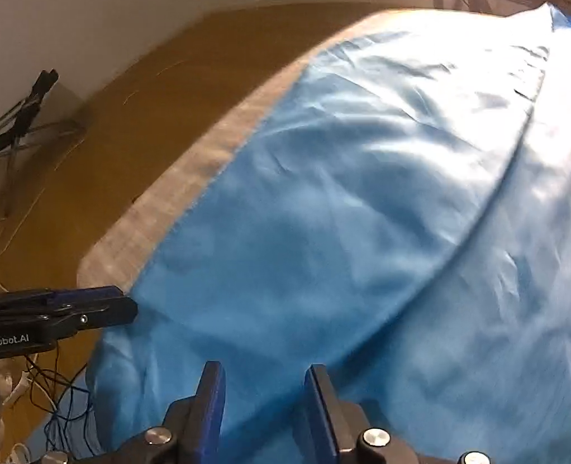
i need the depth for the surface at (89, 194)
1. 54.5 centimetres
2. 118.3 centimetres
2
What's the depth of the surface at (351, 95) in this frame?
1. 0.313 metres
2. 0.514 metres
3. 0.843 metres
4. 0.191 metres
1
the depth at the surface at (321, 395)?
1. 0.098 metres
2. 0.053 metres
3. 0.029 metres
1
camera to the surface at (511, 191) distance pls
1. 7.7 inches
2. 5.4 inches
1
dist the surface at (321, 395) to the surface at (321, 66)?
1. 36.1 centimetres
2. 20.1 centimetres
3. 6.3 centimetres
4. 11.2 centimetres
1
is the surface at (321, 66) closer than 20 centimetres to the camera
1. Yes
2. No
2
